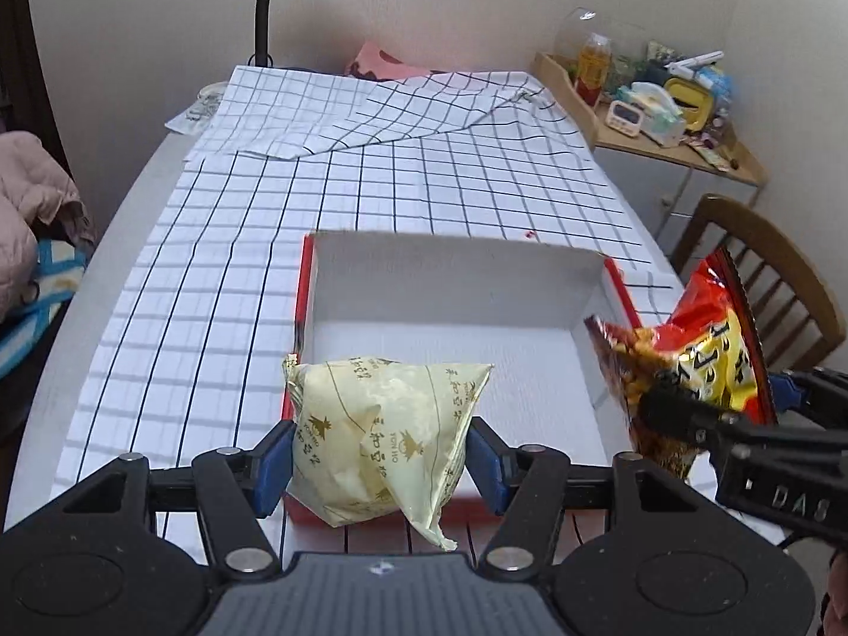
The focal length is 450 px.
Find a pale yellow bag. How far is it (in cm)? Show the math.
Position in the image: (383, 429)
Edge pixels: (298, 423), (464, 456)
Size in pixels = √((464 - 298)² + (456 - 423)²) = 169 px
Real size ≈ 5.2 cm
Distance = focal length · real size / size in pixels = 450 · 5.2 / 169 = 13.8 cm
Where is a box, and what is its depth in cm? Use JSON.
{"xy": [508, 305], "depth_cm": 42.6}
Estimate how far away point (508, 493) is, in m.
0.096
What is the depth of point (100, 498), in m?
0.076
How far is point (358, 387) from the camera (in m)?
0.131
